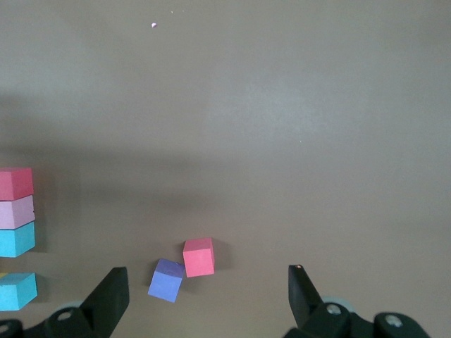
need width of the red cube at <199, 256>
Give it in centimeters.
Best guess: 6.6 centimeters.
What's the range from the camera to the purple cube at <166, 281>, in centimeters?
Maybe 58.4 centimeters.
